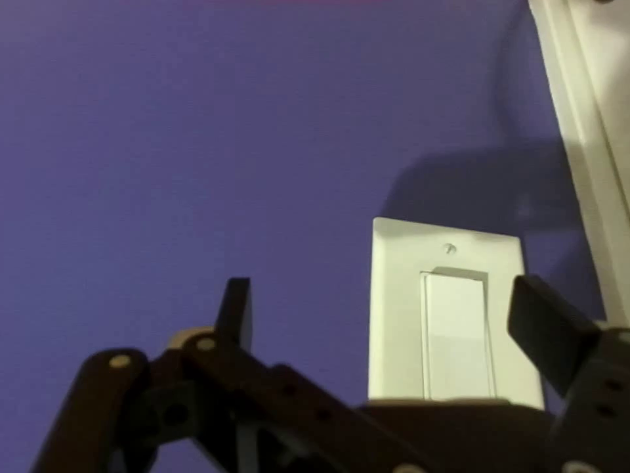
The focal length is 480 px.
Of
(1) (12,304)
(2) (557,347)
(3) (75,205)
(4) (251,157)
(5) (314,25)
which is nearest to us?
(2) (557,347)

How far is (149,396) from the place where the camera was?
0.10 metres

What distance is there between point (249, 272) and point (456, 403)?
6.06 inches

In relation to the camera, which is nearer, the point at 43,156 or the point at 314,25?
the point at 43,156

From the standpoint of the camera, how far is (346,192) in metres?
0.27

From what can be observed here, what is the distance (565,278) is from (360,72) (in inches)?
6.76

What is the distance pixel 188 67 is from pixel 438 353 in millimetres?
219

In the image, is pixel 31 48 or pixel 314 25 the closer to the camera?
pixel 31 48

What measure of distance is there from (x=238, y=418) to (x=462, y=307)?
174 mm

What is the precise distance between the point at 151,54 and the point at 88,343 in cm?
18.1

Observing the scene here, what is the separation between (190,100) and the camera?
11.08 inches

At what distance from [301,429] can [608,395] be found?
0.188ft

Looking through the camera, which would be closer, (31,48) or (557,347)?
(557,347)

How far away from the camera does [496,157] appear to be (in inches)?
11.66

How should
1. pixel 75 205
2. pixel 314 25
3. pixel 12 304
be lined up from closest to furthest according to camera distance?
pixel 12 304 < pixel 75 205 < pixel 314 25

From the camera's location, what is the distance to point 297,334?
0.23 meters

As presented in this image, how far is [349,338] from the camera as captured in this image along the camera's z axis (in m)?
0.23

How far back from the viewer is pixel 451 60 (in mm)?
330

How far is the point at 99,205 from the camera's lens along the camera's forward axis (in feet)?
0.79

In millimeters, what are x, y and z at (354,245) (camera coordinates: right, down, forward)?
(21, 5, 254)

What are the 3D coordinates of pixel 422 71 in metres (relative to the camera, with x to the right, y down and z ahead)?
(0.070, -0.108, 0.320)

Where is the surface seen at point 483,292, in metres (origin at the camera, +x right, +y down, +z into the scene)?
(0.086, 0.029, 0.251)

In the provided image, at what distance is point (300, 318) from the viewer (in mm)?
232
